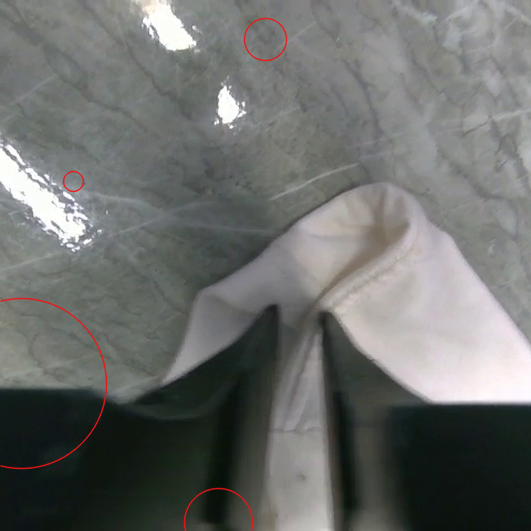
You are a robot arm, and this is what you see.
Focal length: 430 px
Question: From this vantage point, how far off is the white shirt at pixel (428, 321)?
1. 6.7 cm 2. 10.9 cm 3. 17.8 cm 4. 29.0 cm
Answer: 3

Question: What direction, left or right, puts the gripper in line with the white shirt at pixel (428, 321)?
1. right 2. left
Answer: 1

